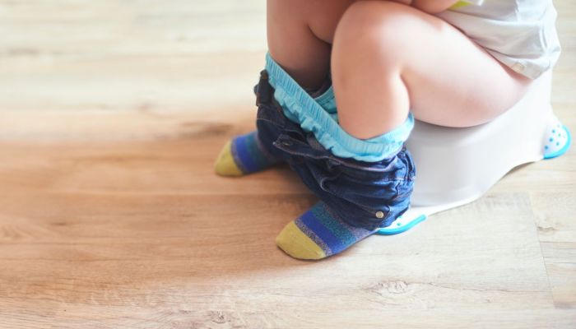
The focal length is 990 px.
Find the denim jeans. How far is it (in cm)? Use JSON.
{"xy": [333, 172], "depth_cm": 104.3}
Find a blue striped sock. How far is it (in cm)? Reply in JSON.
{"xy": [318, 234], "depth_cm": 107.3}
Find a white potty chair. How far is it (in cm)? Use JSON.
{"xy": [479, 155], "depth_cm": 106.8}
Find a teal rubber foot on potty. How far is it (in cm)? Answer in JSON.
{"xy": [401, 224], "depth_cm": 109.5}
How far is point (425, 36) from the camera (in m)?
0.95
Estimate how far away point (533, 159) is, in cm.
113.6
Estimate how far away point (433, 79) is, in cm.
96.7
